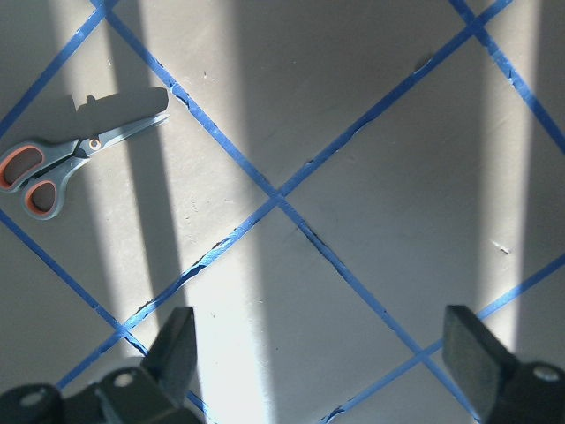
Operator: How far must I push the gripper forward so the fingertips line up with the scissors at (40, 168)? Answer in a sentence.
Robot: To be level with the scissors at (40, 168), the gripper must still advance 0.253 m.
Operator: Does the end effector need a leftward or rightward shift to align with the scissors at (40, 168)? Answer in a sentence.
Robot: The scissors at (40, 168) lies to the gripper's left.
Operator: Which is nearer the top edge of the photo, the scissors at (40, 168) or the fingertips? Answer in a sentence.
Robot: The scissors at (40, 168) is nearer the top of the photo than the fingertips.
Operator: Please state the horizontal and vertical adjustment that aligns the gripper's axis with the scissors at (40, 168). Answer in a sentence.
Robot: To line the gripper up with the scissors at (40, 168) in its own frame, it should move 0.264 m to the left and 0.029 m up.
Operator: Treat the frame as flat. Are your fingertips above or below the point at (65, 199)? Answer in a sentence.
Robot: In the frame, the fingertips are below the point at (65, 199).
